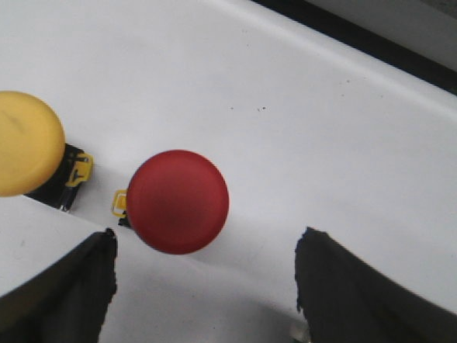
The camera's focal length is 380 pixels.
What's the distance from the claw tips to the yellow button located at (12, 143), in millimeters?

approximately 82 millimeters

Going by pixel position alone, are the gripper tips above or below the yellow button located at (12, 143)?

below

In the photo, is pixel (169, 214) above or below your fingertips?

above

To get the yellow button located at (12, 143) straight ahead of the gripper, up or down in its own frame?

up

